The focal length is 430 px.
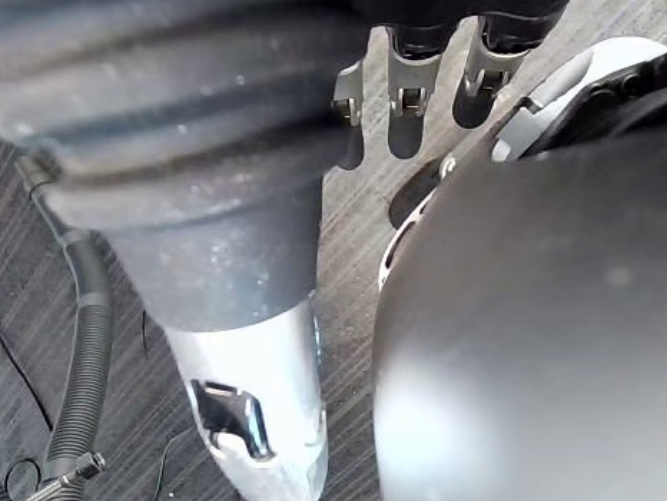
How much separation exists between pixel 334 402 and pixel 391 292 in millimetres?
669

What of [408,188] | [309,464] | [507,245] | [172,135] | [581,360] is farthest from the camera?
[408,188]

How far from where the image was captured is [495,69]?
0.541ft

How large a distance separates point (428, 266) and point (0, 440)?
108.5 cm

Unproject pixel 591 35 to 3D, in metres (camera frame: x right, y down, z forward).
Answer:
(0.332, -0.275, 0.577)

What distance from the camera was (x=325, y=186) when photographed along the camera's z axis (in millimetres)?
675

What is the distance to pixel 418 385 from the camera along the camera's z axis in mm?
103

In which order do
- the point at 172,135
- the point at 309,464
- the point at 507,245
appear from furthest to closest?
the point at 507,245
the point at 309,464
the point at 172,135

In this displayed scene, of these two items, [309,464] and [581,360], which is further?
[581,360]

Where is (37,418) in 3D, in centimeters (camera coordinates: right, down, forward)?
(-58.7, 33.4, 82.0)

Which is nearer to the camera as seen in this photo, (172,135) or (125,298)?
(172,135)

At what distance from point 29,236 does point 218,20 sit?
902mm

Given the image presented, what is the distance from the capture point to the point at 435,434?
91 millimetres

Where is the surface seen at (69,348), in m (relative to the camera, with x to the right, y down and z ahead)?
(-0.495, 0.184, 0.788)

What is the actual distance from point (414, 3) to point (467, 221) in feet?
0.216

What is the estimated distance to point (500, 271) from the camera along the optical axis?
0.353 ft

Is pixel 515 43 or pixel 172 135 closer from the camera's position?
pixel 172 135

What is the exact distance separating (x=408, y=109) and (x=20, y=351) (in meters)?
0.922

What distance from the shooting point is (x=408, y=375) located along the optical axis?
106 millimetres

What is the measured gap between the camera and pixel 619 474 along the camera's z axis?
0.068 meters

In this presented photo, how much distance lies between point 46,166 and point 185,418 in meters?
0.503

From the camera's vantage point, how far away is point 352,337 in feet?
2.316

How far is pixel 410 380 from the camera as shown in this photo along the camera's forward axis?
4.16 inches
